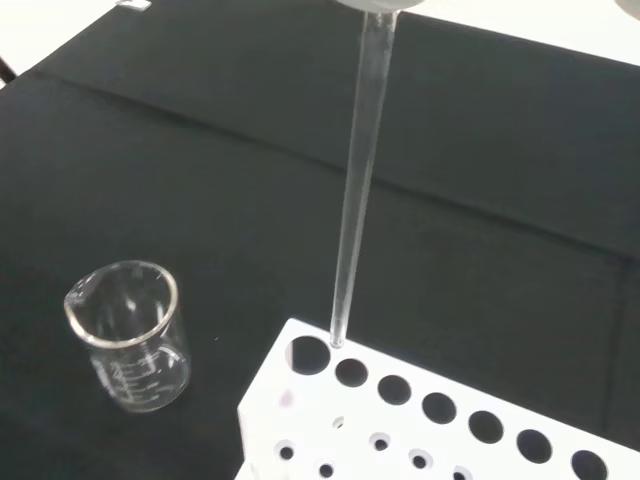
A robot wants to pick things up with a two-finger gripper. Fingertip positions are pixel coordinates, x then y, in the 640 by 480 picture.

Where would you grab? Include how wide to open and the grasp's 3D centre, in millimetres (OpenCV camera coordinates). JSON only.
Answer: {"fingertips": [[64, 349], [193, 301]], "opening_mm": 90, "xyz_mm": [-134, 58, 429]}

